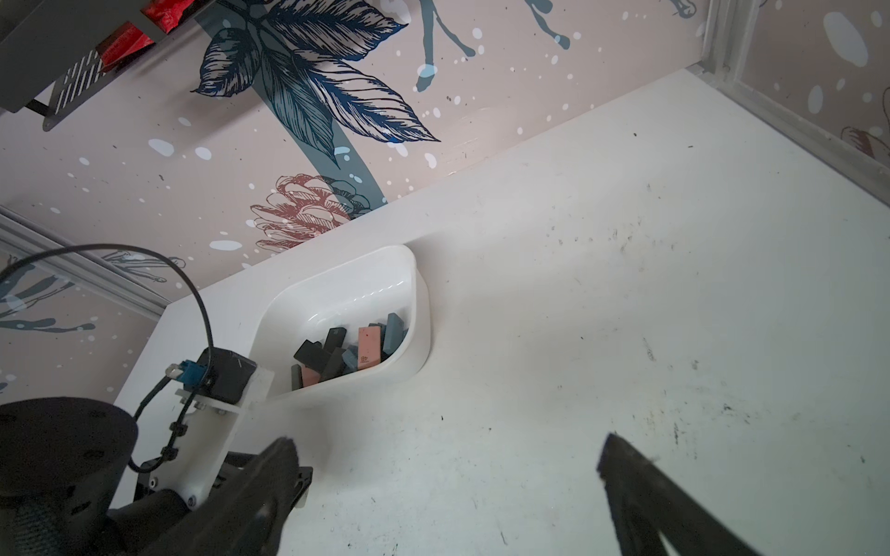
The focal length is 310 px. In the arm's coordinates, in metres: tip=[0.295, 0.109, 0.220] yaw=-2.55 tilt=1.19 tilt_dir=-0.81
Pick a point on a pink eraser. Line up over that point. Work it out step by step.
Pink eraser: at (369, 334)
Spot straight below the gripper: (551, 515)
Offset right in the image ≈ -0.168 m
Offset up in the image ≈ 0.160 m
Image right, in the arm's axes = (cos(yaw), sin(yaw)) = (cos(-2.55), sin(-2.55)) = (-0.830, -0.558)
Image up, in the arm's axes = (-sin(yaw), cos(yaw)) = (0.558, -0.830)
Move = offset right * image right + offset up * image up = -0.168 * (-0.830, -0.558) + 0.160 * (0.558, -0.830) = (0.229, -0.039) m
New position = tip + move = (0.295, 0.109) + (0.229, -0.039) = (0.524, 0.070) m
Length of the move = sqrt(0.229^2 + (-0.039)^2) = 0.232 m
Lined up before moving (within 0.02 m)? 0.232 >= 0.02, so no
